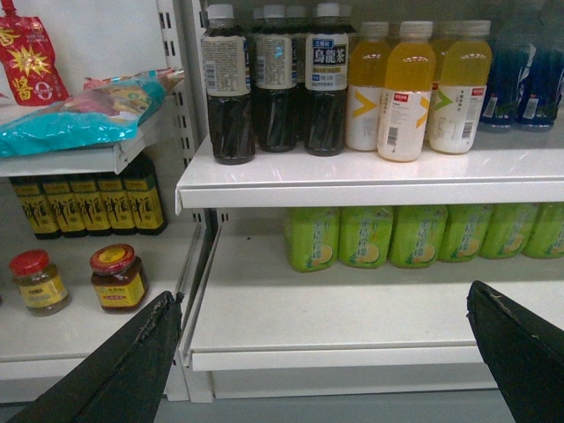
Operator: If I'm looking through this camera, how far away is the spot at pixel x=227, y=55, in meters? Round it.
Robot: Close to 0.47 meters.
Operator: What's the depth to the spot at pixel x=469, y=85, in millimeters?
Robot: It's 505 millimeters away.
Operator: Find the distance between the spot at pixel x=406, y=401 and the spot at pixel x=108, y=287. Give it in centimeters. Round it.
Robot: It comes to 59 centimeters.
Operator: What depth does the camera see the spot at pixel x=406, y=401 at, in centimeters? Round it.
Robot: The spot at pixel x=406, y=401 sits about 68 centimeters away.
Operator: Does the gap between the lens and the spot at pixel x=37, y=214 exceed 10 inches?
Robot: Yes.
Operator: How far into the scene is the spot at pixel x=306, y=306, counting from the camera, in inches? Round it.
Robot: I'd estimate 25 inches.
